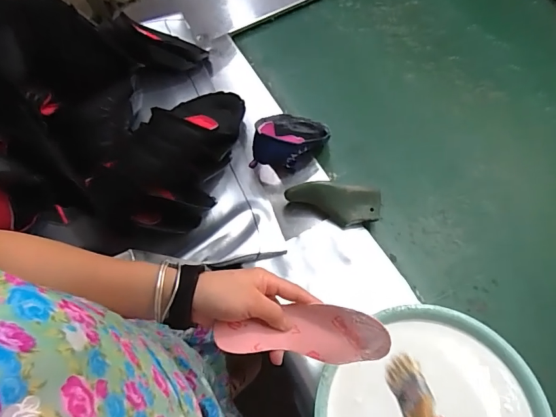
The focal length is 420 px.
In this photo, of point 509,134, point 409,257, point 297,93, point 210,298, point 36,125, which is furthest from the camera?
point 297,93

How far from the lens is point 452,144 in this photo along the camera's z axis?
0.889 metres

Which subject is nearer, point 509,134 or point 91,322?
point 91,322

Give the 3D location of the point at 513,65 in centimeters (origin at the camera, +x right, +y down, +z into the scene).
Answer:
(54.0, -33.0, 95.6)

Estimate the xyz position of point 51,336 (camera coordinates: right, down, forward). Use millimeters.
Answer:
(-134, 76, 246)

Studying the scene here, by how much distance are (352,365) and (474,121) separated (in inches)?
23.83

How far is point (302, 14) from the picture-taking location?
1074 mm

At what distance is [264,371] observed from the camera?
51.57 inches

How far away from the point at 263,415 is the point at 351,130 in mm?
853

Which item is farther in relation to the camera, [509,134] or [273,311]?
[509,134]

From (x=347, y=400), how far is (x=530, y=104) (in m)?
0.744

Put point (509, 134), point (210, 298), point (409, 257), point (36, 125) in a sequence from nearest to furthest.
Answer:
point (210, 298), point (36, 125), point (409, 257), point (509, 134)

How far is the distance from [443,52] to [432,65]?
4.7cm

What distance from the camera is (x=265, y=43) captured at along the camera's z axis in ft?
3.417

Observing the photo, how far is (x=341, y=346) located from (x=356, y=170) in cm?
52.2

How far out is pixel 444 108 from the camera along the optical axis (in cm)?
93.2

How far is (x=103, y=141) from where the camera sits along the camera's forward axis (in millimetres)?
786

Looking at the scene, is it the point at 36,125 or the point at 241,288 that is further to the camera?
the point at 36,125

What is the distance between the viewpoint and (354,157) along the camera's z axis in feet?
2.997

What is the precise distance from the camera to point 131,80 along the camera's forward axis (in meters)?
0.873

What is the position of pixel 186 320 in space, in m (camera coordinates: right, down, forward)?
(-0.093, 0.114, 0.423)

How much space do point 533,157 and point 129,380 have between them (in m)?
0.880

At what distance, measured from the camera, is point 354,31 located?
1035mm
